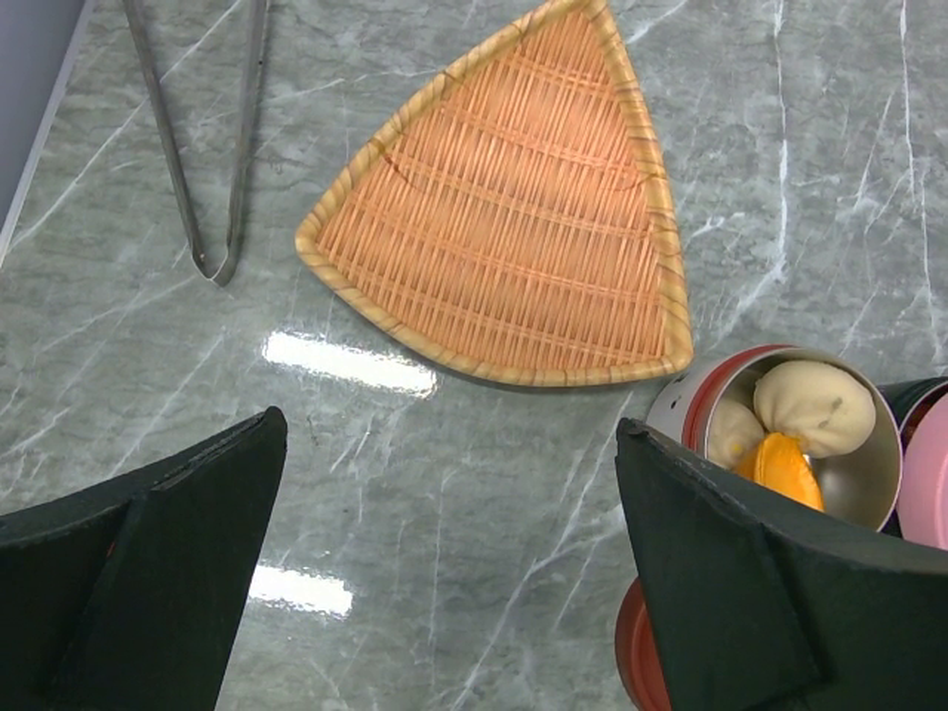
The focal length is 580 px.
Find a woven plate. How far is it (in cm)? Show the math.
Position in the image: (519, 222)
Endpoints: (309, 265), (663, 173)
Apparent size = √((663 − 309)² + (265 − 173)²) = 366 px
Actual size ≈ 21.4 cm
Distance = focal length × actual size / apparent size = 580 × 21.4 / 366 = 33.9 cm
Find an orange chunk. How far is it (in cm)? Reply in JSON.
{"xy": [781, 467], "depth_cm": 29.9}
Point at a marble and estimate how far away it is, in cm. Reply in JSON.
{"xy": [446, 491], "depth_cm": 34.5}
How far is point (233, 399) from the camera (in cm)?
33.7
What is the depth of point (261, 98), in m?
0.363
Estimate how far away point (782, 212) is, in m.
0.395
